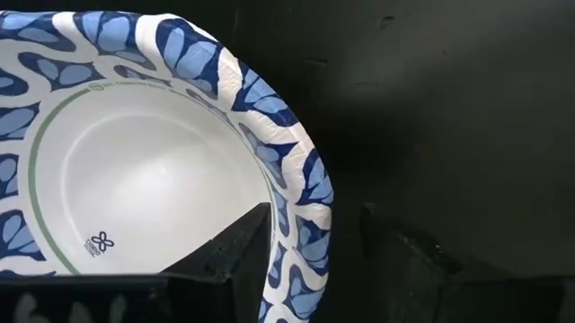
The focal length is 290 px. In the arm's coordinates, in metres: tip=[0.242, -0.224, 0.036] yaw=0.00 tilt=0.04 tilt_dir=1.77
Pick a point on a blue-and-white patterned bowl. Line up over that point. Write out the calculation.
Blue-and-white patterned bowl: pixel (150, 134)
Spot straight below the gripper: (316, 215)
Offset right in the picture ~ -0.085 m
Offset up in the picture ~ 0.020 m
Picture right, in the arm's axes = (cos(yaw), sin(yaw)) = (cos(0.00), sin(0.00)) = (1.000, 0.000)
Picture up, in the arm's axes = (-sin(yaw), cos(yaw)) = (0.000, 1.000)
Move = offset right * picture right + offset up * picture up = -0.085 * (1.000, 0.000) + 0.020 * (0.000, 1.000) = (-0.085, 0.020) m
Target = tip + move = (0.242, -0.224) + (-0.085, 0.020) = (0.157, -0.204) m
Length of the move = sqrt((-0.085)**2 + 0.020**2) = 0.087 m
Lined up to begin with (within 0.02 m)? 0.087 >= 0.02, so no
